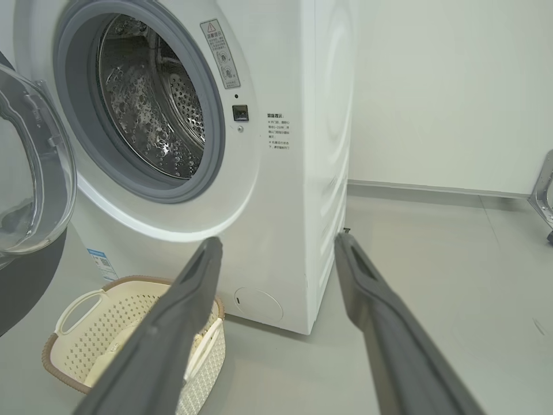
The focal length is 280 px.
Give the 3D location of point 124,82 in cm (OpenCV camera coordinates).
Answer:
(-31.9, -26.1, 59.6)

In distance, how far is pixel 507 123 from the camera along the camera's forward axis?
818 millimetres

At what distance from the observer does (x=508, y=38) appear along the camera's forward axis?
719 millimetres

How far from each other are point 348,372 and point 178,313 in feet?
1.837

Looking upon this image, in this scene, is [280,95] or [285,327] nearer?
[280,95]

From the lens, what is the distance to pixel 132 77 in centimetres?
62.1

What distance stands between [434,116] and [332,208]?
20.61 inches

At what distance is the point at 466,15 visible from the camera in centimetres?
72.2

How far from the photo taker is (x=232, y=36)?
33.6 cm

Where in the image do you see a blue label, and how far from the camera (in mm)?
[102,263], 725 mm

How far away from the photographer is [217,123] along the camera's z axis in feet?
1.342

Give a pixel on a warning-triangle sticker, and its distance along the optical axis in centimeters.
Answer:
(220, 52), 35.6 centimeters

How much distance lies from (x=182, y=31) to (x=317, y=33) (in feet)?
0.556

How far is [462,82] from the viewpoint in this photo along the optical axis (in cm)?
80.1

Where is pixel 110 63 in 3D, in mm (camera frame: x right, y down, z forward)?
(-319, -277, 545)

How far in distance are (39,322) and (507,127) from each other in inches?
54.23

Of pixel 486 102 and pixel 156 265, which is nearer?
pixel 156 265

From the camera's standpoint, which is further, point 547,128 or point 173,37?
point 547,128

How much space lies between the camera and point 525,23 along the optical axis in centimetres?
69.3
